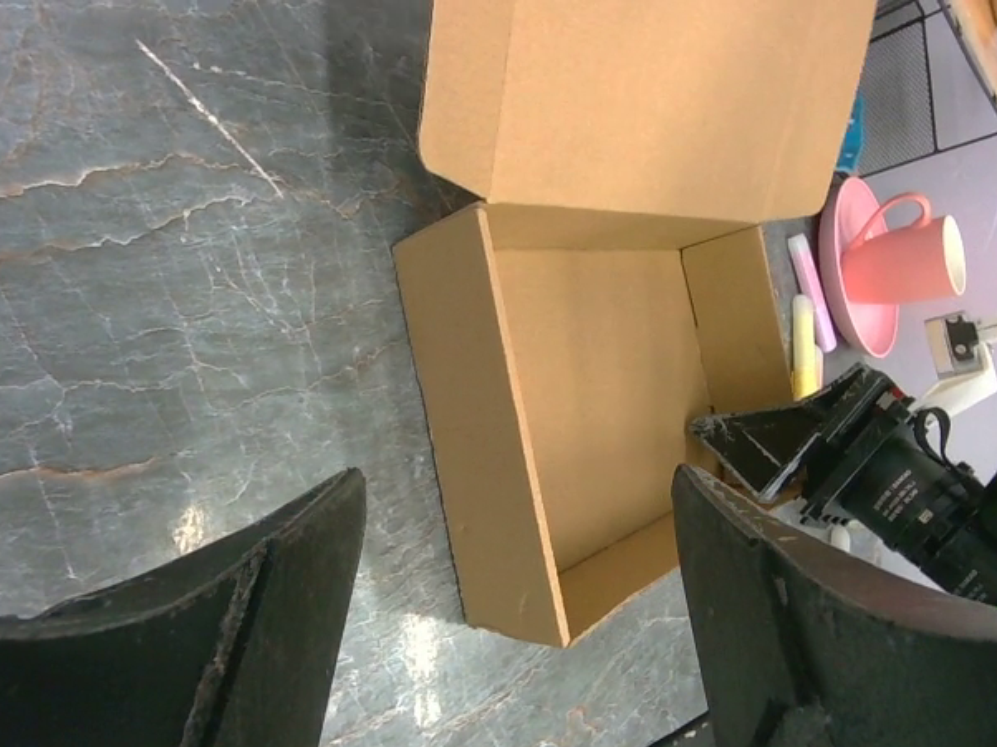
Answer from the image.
[request] If air were blown at the lid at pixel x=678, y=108 from the photo's middle outward, which way would the lid be pushed, right or left?
[reply] Right.
[request] Would the test x > width / 2 evaluate to true for the lid?
[reply] Yes.
